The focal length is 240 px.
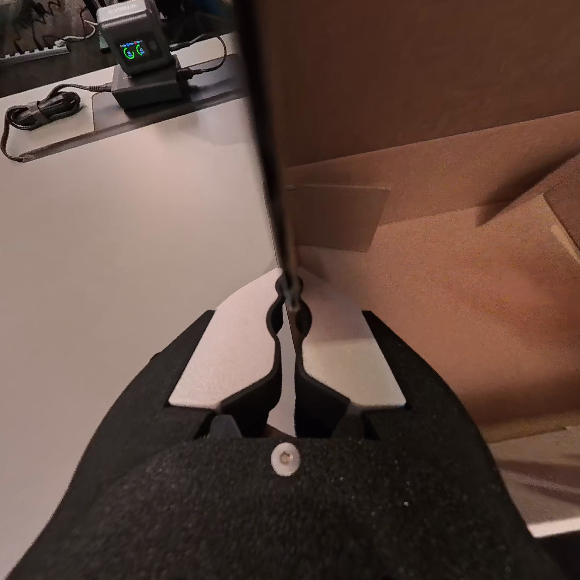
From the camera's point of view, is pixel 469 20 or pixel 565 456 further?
pixel 565 456

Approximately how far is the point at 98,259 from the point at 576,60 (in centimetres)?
43.4

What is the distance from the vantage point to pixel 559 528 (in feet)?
0.266

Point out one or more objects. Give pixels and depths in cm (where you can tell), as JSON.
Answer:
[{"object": "white bench", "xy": [110, 251], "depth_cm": 30.1}, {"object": "open box", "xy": [455, 298], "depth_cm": 24.9}, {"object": "dark charger dock", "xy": [141, 62], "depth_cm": 36.0}, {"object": "dark mat", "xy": [188, 103], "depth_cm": 38.5}, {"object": "coiled black cable", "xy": [37, 116]}]

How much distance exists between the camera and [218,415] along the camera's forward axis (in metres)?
0.061

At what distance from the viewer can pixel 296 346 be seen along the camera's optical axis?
221 mm

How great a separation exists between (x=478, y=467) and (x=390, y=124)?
0.177 metres

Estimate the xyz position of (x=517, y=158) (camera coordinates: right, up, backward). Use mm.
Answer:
(189, 109, -201)

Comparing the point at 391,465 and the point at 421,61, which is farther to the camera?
the point at 421,61

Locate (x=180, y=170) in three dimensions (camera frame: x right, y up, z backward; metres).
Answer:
(-0.152, 0.166, -0.338)

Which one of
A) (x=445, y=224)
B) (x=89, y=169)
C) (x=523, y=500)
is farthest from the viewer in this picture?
(x=89, y=169)

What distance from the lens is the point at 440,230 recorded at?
0.895ft

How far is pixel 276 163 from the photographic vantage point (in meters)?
0.085

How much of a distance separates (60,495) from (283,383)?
8.65 inches

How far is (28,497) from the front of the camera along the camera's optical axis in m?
0.218

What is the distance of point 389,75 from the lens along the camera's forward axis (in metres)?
0.122

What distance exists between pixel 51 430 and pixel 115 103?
1.548 feet

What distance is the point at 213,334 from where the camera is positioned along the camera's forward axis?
0.276 feet
